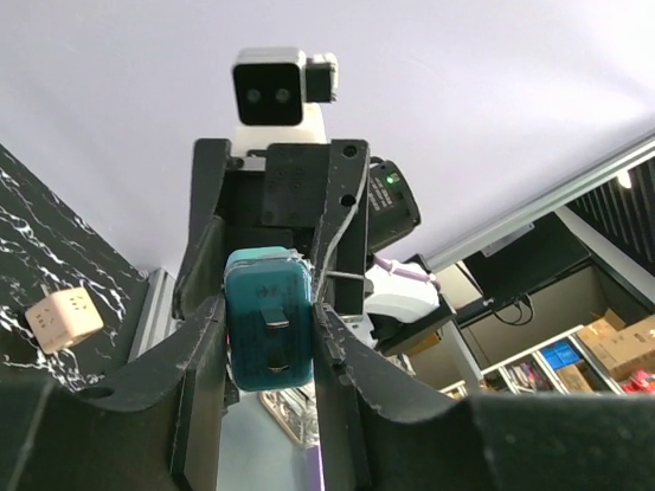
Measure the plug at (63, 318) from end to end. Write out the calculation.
Physical size ~ 6.8 cm
Edge pixels: (51, 294), (76, 345)
Size in pixels = sqrt((76 - 51)**2 + (345 - 294)**2) = 57 px
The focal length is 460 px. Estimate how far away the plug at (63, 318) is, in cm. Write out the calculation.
Depth = focal length * physical size / size in pixels = 460 * 6.8 / 57 = 54.9 cm
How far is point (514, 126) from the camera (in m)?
0.77
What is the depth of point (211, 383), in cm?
8.4
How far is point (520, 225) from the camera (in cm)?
85.4
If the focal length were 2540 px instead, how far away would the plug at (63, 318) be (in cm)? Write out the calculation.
Depth = focal length * physical size / size in pixels = 2540 * 6.8 / 57 = 303.0 cm
